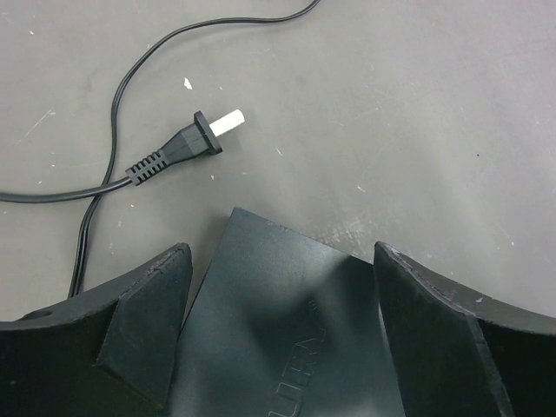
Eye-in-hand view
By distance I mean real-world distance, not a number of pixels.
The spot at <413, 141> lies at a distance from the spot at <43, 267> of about 7.8 inches.
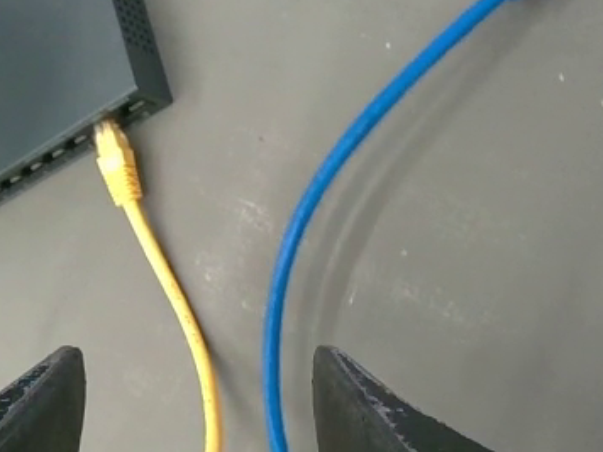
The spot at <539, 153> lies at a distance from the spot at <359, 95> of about 2.5 inches.
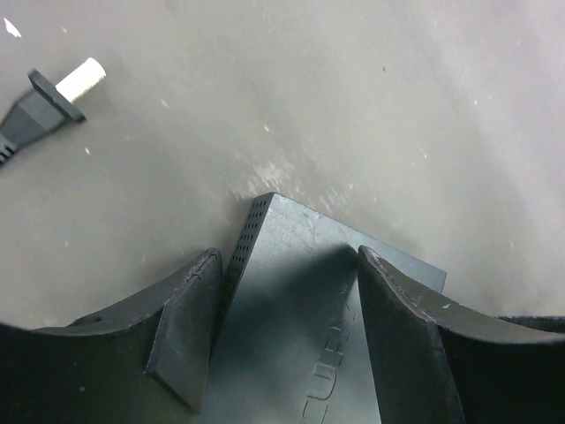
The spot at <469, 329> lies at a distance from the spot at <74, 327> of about 3.1 inches.
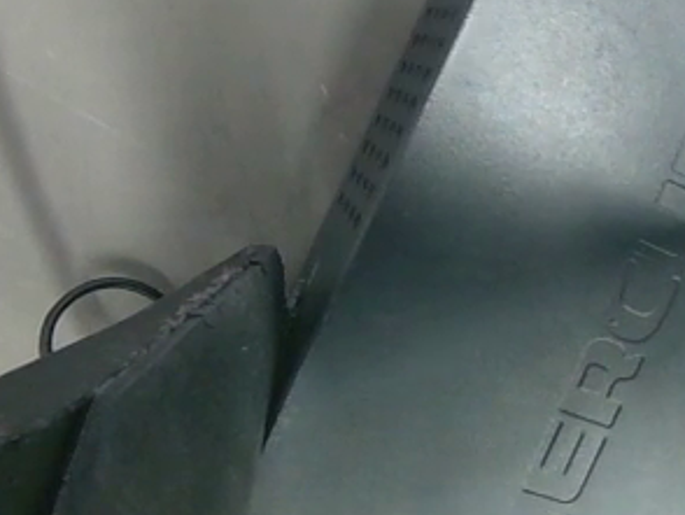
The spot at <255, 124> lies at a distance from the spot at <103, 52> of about 1.0 inches.
